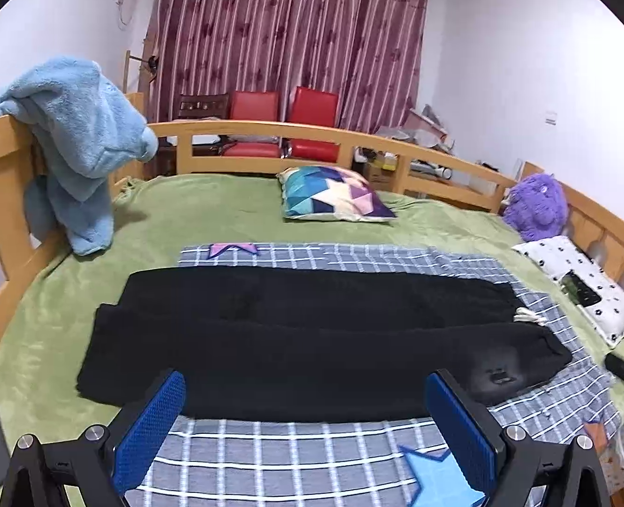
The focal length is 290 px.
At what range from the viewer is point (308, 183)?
0.92 m

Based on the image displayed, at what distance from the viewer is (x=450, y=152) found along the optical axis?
209.4 centimetres

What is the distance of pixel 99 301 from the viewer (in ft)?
1.43

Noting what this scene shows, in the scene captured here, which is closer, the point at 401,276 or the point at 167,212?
the point at 401,276

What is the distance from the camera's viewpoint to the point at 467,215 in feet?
4.18

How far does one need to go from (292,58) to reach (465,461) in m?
2.55

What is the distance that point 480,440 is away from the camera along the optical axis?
2.47 inches

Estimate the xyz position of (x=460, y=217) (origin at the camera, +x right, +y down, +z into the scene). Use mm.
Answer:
(686, -186, 1219)

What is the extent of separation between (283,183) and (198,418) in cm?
84.2

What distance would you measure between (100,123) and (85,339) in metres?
0.45

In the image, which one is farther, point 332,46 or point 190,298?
point 332,46

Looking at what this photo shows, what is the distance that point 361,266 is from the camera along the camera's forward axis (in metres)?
0.68

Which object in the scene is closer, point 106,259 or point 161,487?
point 161,487

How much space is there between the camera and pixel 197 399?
30.7cm

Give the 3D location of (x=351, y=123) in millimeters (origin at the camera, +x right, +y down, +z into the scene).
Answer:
(349, -1171, 2389)

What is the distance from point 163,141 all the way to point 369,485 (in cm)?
212.0

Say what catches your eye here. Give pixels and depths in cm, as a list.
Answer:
- black pants [310,338]: 41.3 cm
- checked sheet [272,470]: 25.2 cm

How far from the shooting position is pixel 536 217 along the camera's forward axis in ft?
3.69
